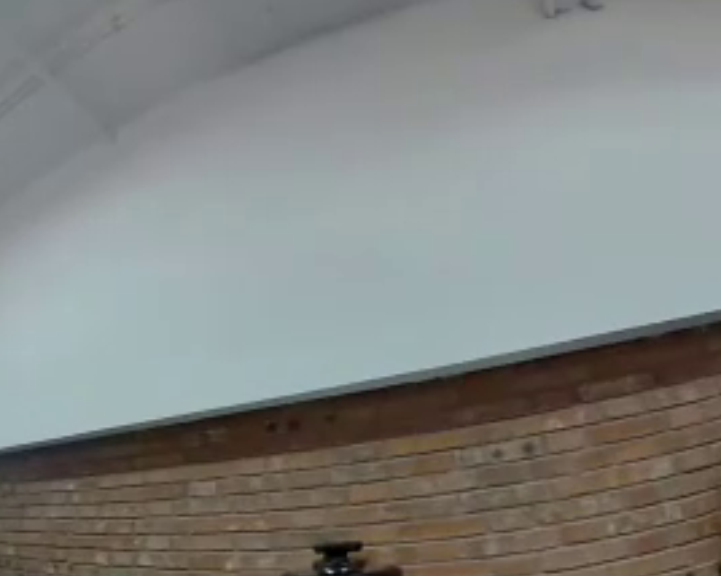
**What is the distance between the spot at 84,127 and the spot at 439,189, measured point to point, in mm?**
1938 mm

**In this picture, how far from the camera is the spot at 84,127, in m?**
1.959 m

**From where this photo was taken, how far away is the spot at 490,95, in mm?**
1452 mm

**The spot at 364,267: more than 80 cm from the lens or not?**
yes

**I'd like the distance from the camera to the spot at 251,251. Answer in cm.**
134.0 cm

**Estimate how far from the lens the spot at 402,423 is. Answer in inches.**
44.0 in

